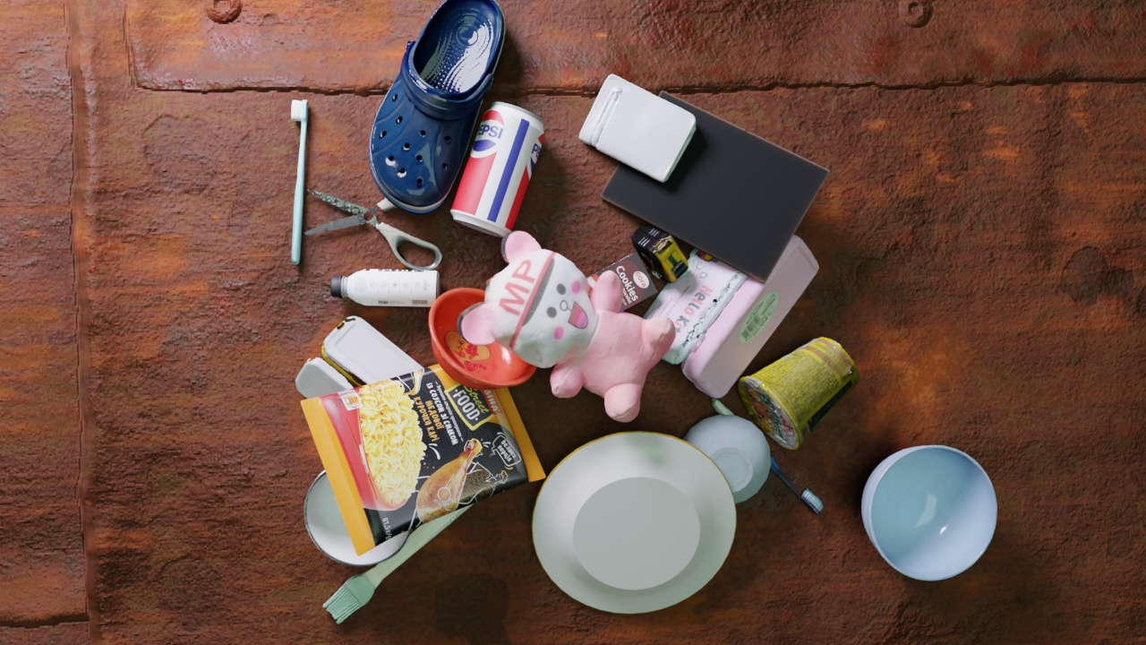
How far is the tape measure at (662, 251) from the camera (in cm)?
91.7
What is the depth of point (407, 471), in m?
0.84
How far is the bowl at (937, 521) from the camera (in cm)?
94.4
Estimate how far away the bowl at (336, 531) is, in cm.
88.6
